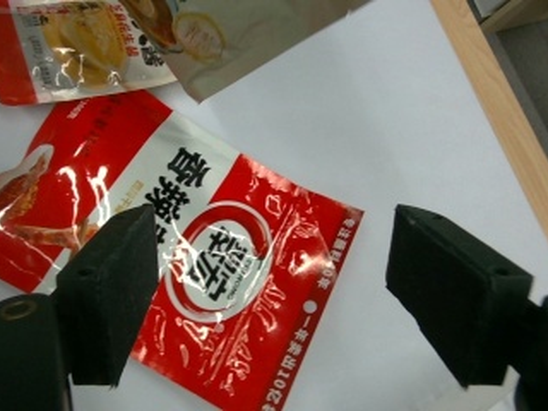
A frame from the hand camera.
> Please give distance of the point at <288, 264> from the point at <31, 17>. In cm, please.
The point at <288, 264> and the point at <31, 17> sit about 23.3 cm from each other.
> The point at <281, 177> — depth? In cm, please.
The image puts the point at <281, 177> at a depth of 28.2 cm.
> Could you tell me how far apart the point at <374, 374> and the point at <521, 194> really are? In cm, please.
Taking depth into account, the point at <374, 374> and the point at <521, 194> are 23.8 cm apart.
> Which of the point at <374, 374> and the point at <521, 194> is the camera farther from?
Between the point at <374, 374> and the point at <521, 194>, the object deeper in the scene is the point at <521, 194>.
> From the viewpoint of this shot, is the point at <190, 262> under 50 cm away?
Yes.
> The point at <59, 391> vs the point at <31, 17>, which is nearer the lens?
In the depth comparison of the point at <59, 391> and the point at <31, 17>, the closer one is the point at <59, 391>.
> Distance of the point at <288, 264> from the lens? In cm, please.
The z-distance from the camera to the point at <288, 264> is 25.6 cm.
